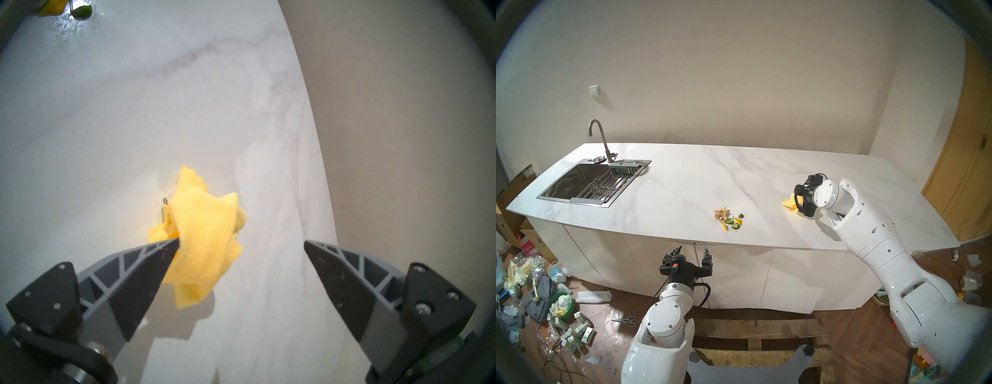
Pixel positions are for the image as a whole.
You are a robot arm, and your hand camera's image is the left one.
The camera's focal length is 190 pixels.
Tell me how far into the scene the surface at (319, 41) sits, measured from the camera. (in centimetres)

69.7 centimetres

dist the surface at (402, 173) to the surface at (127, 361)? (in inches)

36.7 inches

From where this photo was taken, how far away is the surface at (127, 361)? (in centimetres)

12.3 centimetres

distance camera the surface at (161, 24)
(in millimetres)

193 millimetres

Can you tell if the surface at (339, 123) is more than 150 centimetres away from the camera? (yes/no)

no

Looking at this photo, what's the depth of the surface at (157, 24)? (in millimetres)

187 millimetres

